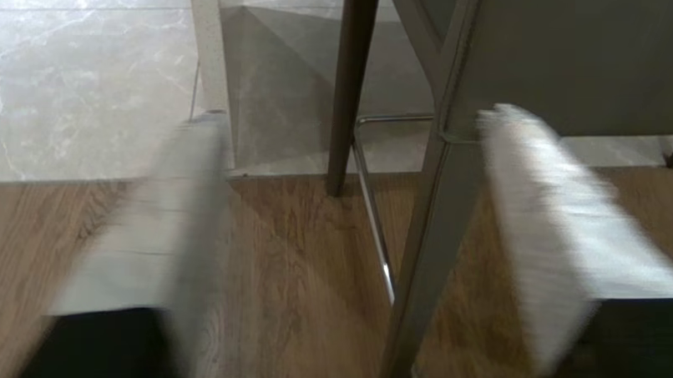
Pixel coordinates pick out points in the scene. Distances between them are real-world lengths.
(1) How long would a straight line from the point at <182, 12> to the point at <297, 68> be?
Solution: 37.1 centimeters
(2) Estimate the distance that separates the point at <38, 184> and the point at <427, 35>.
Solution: 81.4 centimeters
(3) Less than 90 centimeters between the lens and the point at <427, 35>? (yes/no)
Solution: yes
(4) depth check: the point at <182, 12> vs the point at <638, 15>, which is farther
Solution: the point at <182, 12>
